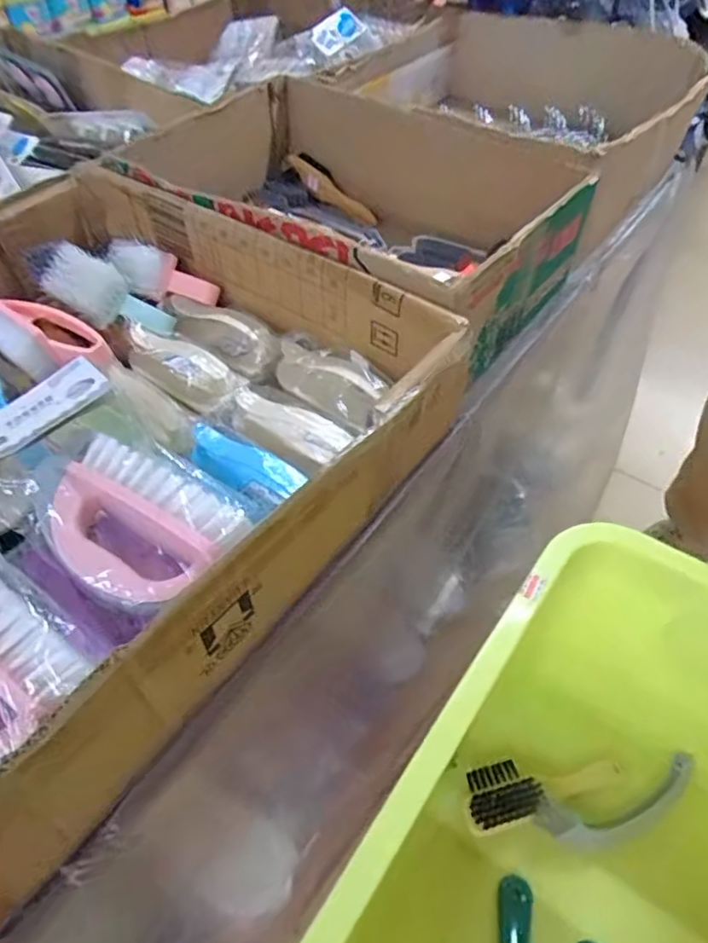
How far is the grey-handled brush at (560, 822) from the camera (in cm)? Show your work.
Edge pixels: (467, 800), (684, 791)
Real span parallel to the image plane ≈ 21.6 cm
Span in pixels = √((684 - 467)² + (800 - 791)²) = 217 px
Focal length ≈ 600 px
Distance = focal length × real span / span in pixels = 600 × 21.6 / 217 = 59.7 cm
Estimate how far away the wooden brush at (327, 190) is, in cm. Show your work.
Edge pixels: (288, 155), (371, 227)
Real span parallel to the image plane ≈ 15.7 cm
Span in pixels = √((371 - 288)² + (227 - 155)²) = 110 px
Distance = focal length × real span / span in pixels = 600 × 15.7 / 110 = 85.6 cm
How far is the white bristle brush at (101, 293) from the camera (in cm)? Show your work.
Edge pixels: (26, 263), (174, 263)
Real span parallel to the image plane ≈ 15.4 cm
Span in pixels = 174 - 26 = 148 px
Distance = focal length × real span / span in pixels = 600 × 15.4 / 148 = 62.4 cm
